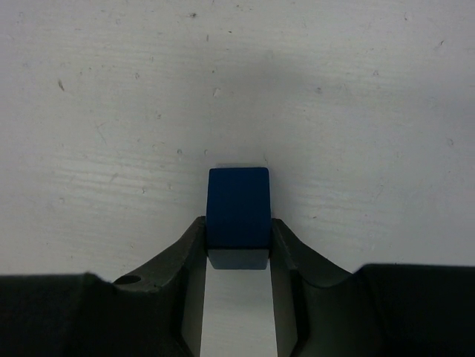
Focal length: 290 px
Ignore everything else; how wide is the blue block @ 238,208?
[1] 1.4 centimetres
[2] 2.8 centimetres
[2]
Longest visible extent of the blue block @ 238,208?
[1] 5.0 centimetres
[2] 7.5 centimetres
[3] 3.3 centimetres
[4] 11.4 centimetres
[1]
